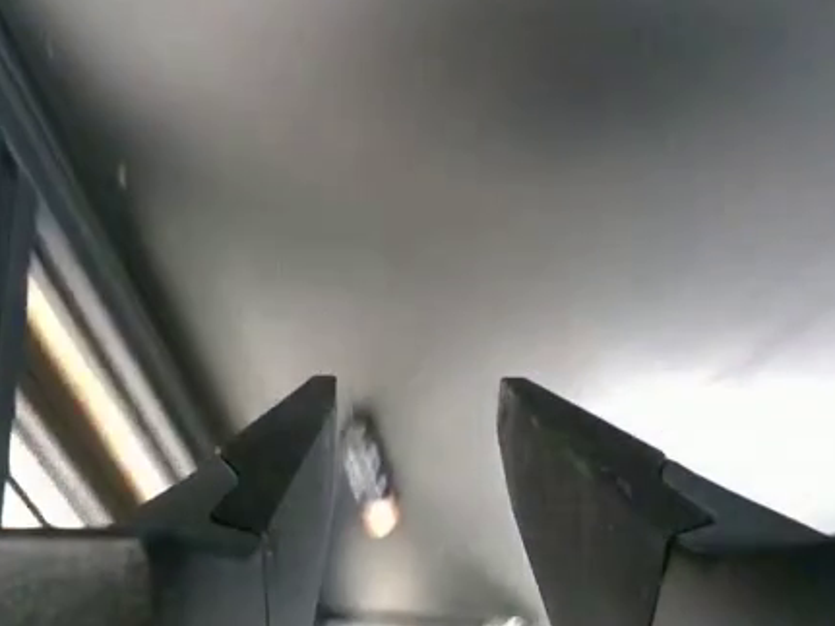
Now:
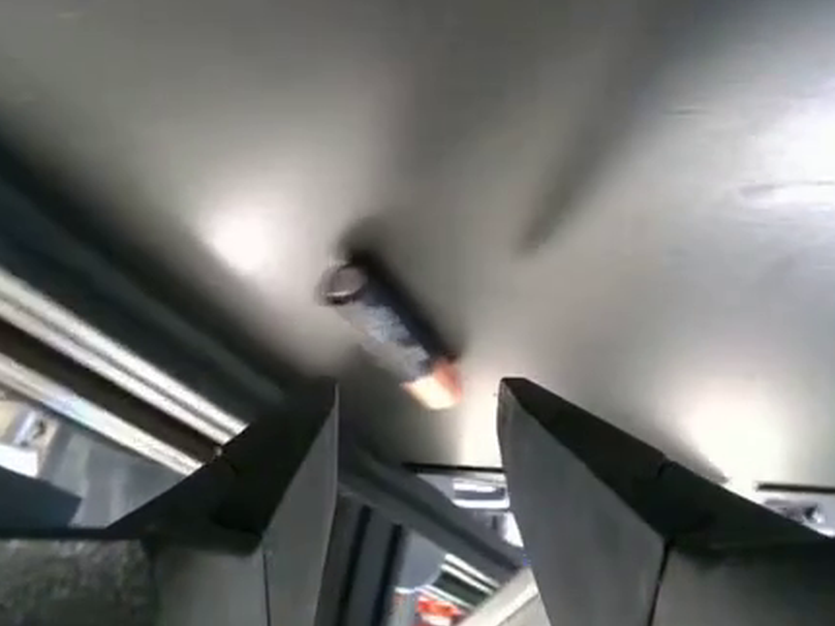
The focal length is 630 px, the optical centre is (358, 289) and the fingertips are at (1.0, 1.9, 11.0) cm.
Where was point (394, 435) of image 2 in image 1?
[333, 569]
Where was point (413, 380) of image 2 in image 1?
[376, 501]
